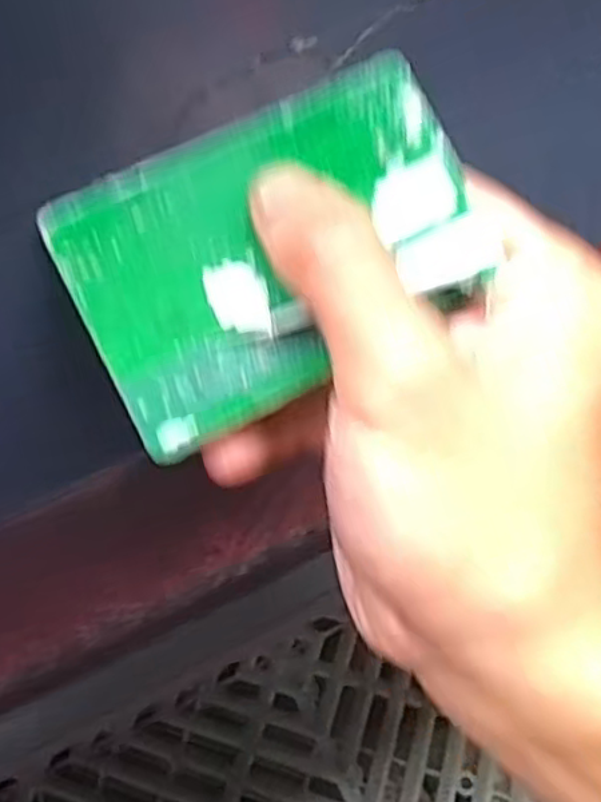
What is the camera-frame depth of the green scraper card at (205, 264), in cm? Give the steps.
Edge pixels: (88, 337), (458, 154)
Actual size across the view ≈ 8.6 cm
Size in pixels = √((458 − 88)² + (337 − 154)²) = 413 px
Focal length ≈ 840 px
Depth = focal length × actual size / size in pixels = 840 × 8.6 / 413 = 17.5 cm
